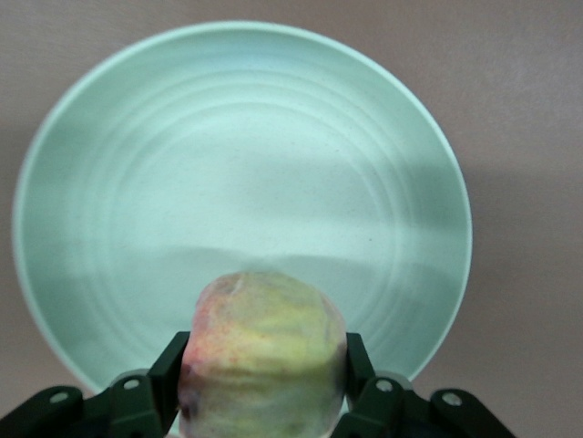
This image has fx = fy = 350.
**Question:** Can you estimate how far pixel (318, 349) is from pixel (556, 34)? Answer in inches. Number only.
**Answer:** 7.7

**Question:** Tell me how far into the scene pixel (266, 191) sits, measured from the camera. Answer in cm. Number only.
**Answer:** 19.0

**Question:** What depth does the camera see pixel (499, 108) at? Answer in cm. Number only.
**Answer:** 18.7

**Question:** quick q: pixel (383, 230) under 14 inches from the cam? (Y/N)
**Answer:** Y

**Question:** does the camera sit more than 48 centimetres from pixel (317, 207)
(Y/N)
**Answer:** N

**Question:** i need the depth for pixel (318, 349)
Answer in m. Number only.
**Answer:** 0.127

